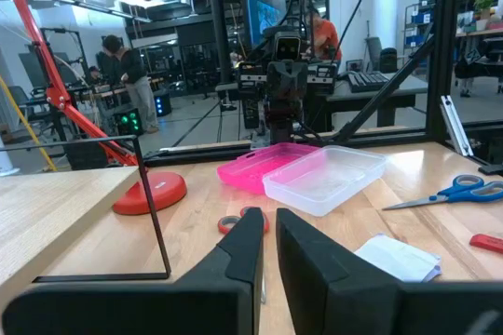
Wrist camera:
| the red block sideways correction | right 26.8 cm |
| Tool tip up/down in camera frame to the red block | down |
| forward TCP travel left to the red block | 20.1 cm |
